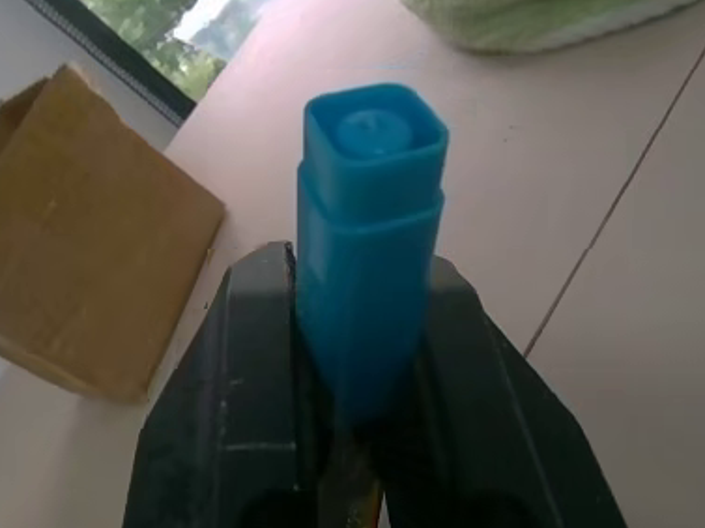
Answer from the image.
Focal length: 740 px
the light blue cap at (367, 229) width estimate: 11 millimeters.
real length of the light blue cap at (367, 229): 32 millimeters.
